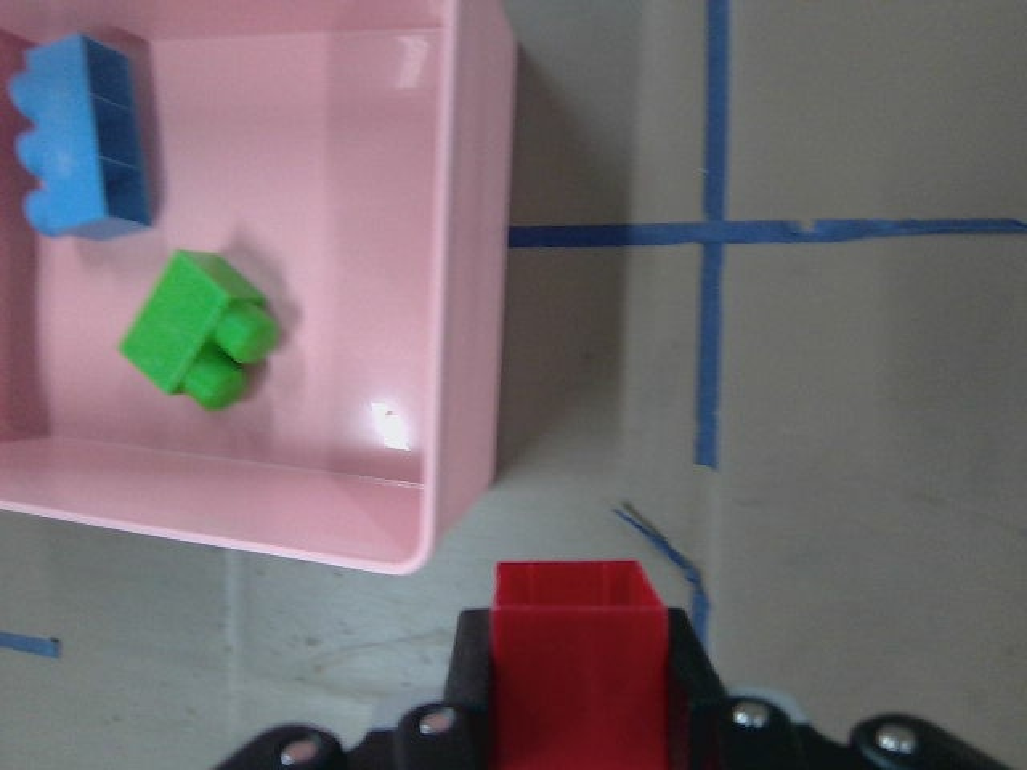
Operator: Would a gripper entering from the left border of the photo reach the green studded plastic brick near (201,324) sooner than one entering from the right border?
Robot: yes
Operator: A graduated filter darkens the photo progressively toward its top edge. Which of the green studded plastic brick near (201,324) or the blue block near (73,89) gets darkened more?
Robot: the blue block
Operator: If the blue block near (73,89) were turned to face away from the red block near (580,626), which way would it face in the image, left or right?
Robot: left
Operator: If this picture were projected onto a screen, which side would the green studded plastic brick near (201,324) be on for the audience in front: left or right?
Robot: left
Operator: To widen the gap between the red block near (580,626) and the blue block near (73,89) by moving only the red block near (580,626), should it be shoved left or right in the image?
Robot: right
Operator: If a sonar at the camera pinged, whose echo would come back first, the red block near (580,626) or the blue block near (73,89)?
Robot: the red block
